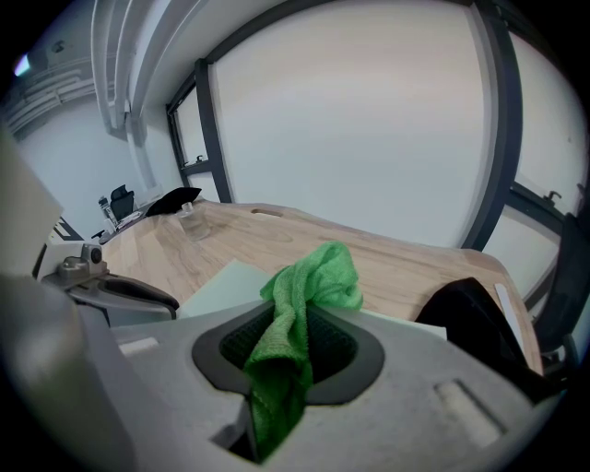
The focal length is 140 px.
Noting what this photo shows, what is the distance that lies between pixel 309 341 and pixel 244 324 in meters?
0.053

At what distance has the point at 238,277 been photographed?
0.150 m

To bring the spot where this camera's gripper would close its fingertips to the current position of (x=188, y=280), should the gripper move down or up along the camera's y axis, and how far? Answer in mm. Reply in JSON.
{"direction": "down", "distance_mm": 32}

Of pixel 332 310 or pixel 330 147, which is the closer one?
pixel 332 310

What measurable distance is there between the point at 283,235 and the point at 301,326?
0.233 metres

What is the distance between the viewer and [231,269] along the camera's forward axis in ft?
0.526

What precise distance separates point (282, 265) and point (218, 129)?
1191 mm

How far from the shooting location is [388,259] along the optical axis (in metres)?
0.220

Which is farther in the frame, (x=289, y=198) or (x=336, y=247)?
(x=289, y=198)

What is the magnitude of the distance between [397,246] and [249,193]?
1021 millimetres

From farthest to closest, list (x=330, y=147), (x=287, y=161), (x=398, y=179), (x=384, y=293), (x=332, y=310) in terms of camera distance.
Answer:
(x=287, y=161) > (x=330, y=147) > (x=398, y=179) > (x=384, y=293) > (x=332, y=310)

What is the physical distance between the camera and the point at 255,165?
859mm

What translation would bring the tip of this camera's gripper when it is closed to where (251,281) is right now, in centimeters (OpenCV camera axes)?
(-3.7, -0.2, 3.7)

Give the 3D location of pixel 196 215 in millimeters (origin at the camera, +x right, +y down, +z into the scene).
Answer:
(-240, -48, 309)

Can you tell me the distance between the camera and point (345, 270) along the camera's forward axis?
0.103 metres

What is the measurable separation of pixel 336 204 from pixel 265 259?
577mm

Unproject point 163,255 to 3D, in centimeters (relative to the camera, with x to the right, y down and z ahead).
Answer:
(-32.6, 5.5, 27.7)

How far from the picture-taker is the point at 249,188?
1.007 m

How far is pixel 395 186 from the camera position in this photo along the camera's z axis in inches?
19.97

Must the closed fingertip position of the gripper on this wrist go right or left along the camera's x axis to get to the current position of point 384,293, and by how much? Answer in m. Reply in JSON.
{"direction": "right", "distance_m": 0.140}

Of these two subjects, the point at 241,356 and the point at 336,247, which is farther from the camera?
the point at 336,247

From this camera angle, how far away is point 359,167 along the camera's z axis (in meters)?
0.550

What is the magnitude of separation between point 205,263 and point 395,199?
28.68 inches

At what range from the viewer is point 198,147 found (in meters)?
1.085

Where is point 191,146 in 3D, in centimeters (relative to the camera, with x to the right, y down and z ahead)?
(-106.7, -93.2, 113.7)

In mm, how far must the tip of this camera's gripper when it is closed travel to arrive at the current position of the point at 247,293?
45

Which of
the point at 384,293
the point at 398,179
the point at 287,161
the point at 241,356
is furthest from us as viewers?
the point at 287,161
